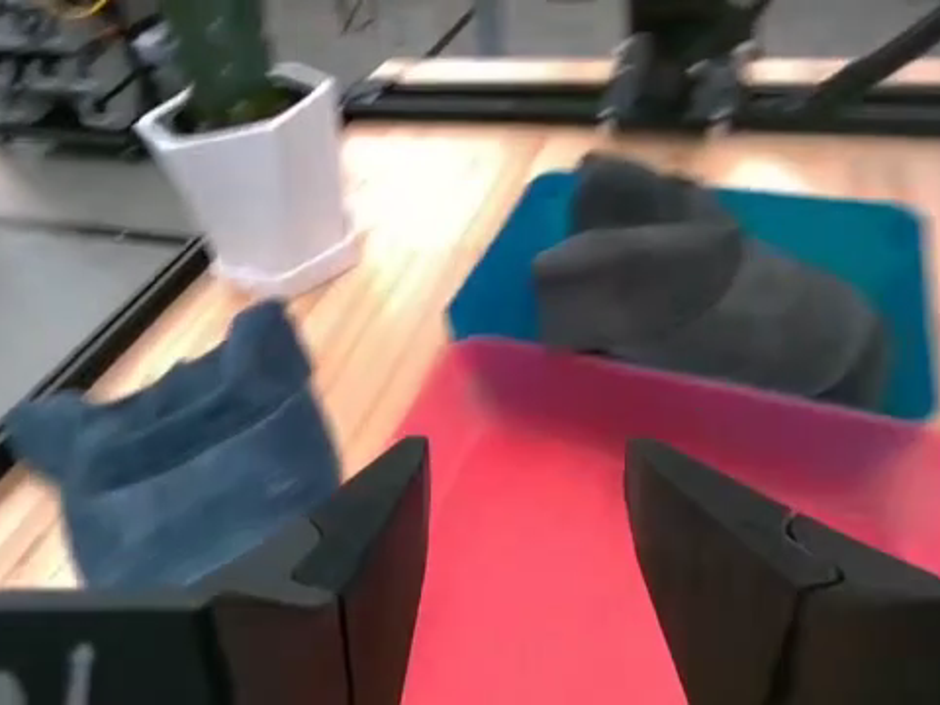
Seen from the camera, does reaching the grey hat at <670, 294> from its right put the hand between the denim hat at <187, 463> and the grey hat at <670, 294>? no
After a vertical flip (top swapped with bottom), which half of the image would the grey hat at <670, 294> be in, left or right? right
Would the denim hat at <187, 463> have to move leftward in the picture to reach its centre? no
